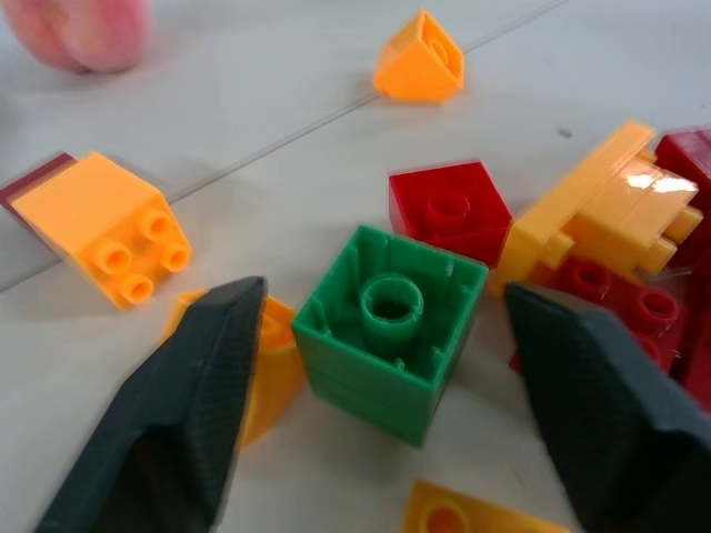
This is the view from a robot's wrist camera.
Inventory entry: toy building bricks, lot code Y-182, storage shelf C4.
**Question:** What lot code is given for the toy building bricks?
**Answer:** The lot code is Y-182.

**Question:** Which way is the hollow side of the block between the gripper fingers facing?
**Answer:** Facing up

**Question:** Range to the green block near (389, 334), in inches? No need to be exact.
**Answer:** about 4 inches

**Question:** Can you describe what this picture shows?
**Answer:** Orange, red and green plastic toy bricks are scattered on a pale surface, with two dark gripper fingers reaching in from the bottom.

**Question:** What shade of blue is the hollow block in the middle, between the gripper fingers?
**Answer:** That block is green, not blue.

